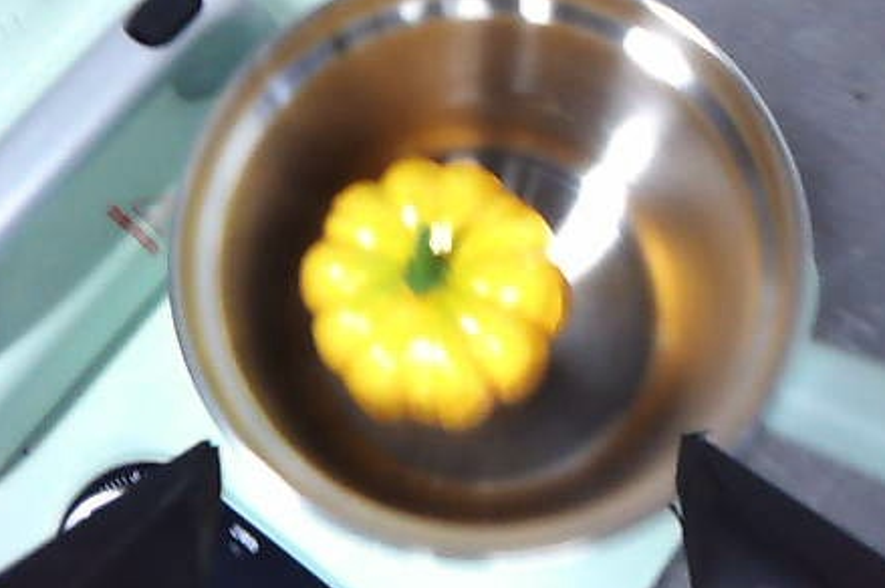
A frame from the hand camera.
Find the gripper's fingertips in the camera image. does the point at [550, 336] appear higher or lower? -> The point at [550, 336] is higher in the camera image.
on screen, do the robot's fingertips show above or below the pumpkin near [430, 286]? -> In the photo, the robot's fingertips are below the pumpkin near [430, 286].
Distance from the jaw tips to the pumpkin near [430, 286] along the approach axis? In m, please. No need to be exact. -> Around 0.13 m to go.
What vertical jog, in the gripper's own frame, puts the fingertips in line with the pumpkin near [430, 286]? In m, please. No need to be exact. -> Move the gripper 0.03 m down.
